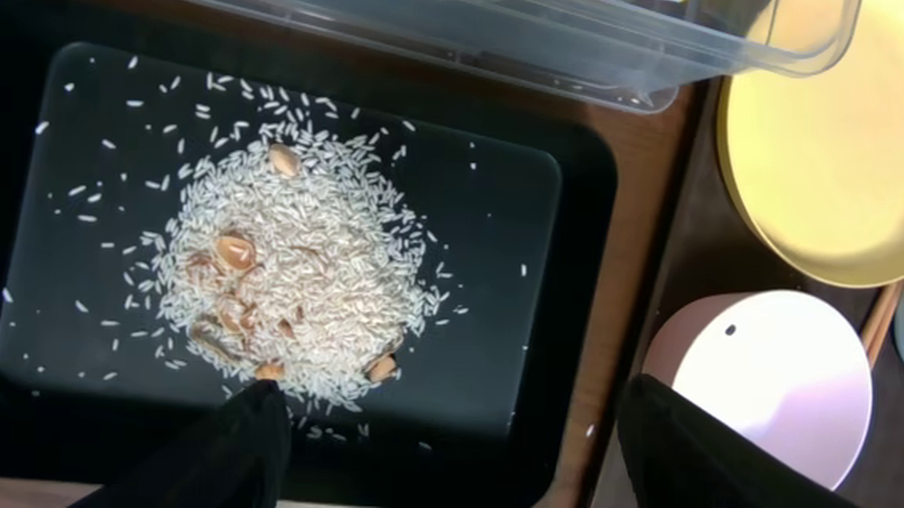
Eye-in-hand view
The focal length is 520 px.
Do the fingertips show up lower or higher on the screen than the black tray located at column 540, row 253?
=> lower
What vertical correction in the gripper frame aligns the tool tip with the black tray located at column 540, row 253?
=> down by 66 mm
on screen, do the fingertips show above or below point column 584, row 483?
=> above
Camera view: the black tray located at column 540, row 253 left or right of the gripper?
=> right
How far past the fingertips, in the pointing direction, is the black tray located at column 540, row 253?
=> 172 mm
